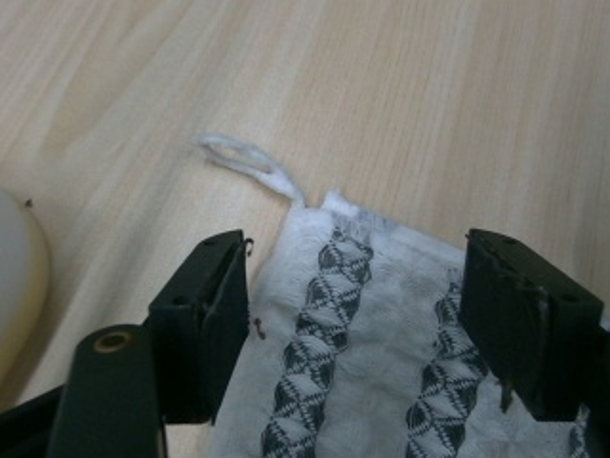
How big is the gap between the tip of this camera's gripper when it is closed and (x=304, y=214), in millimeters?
23

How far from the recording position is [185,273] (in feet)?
0.258

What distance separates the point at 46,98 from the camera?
0.463 feet

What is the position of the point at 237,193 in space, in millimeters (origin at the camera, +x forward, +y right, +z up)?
(130, -21, 11)

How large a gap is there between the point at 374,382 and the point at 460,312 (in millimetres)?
29

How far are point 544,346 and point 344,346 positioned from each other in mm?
58

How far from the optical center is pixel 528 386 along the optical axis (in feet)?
0.216

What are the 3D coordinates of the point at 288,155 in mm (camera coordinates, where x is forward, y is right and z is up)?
(134, -5, 24)

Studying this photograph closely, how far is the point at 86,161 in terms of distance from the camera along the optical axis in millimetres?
134

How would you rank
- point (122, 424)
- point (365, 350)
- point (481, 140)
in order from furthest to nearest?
1. point (481, 140)
2. point (365, 350)
3. point (122, 424)

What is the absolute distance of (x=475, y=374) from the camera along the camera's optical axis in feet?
0.359

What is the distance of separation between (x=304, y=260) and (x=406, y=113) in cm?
6.2

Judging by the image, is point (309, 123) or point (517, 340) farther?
point (309, 123)

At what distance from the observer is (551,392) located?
0.063 m

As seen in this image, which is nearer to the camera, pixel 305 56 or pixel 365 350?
pixel 365 350

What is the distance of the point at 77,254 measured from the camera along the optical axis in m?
0.124

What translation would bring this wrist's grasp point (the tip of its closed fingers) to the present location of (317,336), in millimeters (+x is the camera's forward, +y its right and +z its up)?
(1, -11, -22)

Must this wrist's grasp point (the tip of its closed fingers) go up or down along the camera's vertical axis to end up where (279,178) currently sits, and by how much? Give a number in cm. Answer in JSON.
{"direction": "up", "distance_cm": 2.3}

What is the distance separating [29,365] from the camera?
0.374ft

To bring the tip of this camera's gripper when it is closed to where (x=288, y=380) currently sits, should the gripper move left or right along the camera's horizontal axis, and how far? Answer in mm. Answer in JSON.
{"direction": "left", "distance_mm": 19}

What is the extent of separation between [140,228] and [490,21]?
0.142 m

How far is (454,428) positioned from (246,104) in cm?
11.6

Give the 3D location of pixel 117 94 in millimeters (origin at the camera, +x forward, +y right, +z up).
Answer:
(141, -63, 45)

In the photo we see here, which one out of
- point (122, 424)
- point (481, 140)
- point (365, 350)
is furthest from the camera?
point (481, 140)

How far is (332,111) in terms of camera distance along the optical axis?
139mm

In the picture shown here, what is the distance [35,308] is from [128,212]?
3.5 cm

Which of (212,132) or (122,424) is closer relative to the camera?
(122,424)
